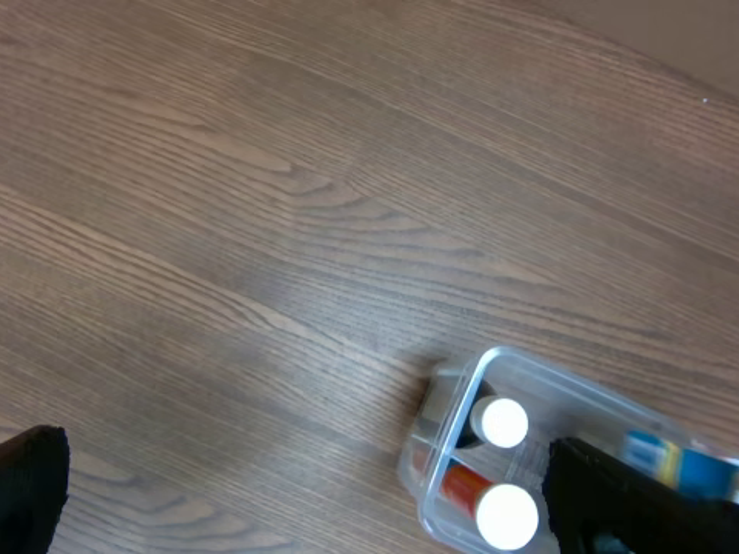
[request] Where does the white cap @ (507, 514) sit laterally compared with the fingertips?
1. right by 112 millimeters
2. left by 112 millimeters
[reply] 1.
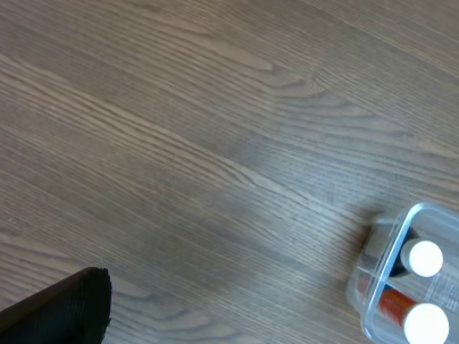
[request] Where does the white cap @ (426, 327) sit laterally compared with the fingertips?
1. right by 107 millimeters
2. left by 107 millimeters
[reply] 1.
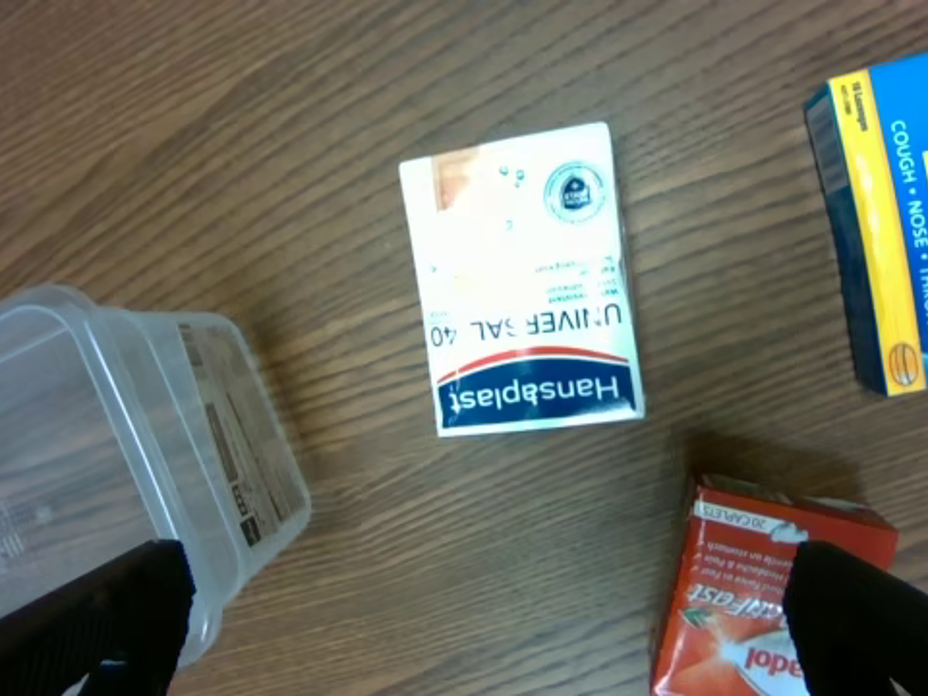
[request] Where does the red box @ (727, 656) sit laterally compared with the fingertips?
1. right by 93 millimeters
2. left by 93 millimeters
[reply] 1.
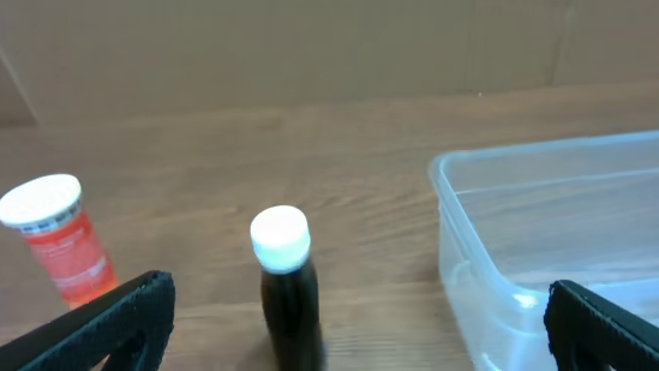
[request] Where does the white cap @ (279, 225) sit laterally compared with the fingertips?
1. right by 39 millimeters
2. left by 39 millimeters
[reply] 2.
